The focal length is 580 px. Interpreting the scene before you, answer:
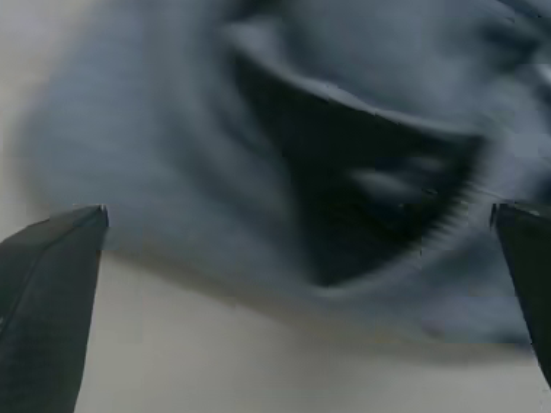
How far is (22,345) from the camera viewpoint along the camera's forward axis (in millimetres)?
64

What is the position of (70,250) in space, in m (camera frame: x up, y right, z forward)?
(-0.006, -0.030, 0.082)

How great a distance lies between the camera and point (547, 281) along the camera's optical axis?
9.0cm

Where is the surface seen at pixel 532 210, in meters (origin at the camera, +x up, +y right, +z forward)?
(-0.001, 0.041, 0.095)

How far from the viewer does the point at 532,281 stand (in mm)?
94

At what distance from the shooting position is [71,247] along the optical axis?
0.082 metres

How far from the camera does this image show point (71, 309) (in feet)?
0.268

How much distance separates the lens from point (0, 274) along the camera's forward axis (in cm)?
7.0

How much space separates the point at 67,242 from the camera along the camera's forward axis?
0.081 metres

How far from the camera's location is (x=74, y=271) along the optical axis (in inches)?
3.29

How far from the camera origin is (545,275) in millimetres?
90
